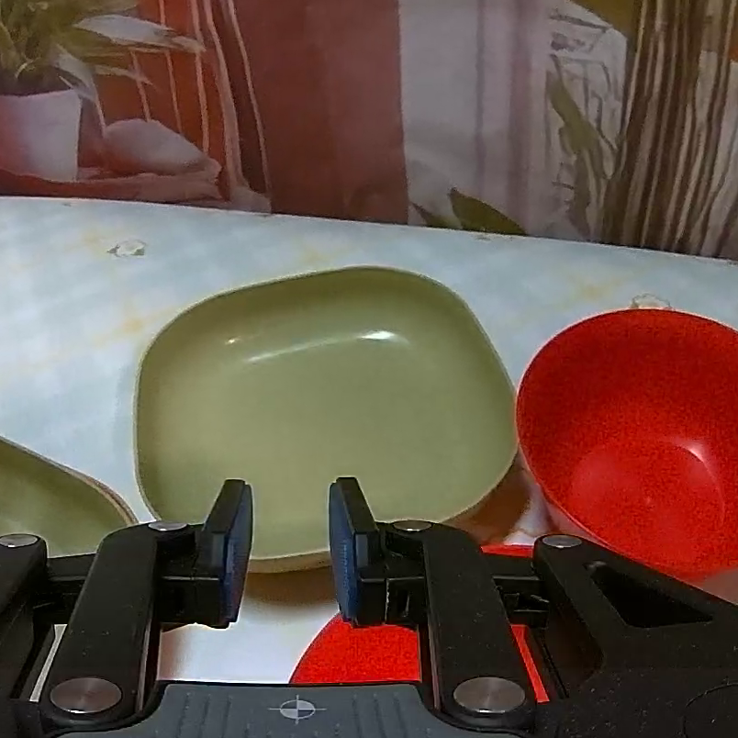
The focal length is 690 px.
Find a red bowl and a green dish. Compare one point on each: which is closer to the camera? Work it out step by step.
Red bowl: at (670, 439), depth: about 24.9 cm
Green dish: at (308, 381), depth: about 30.6 cm
Comparison: 24.9 < 30.6
Closer: red bowl
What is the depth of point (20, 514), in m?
0.25
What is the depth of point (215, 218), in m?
0.45
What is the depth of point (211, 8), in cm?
42.7
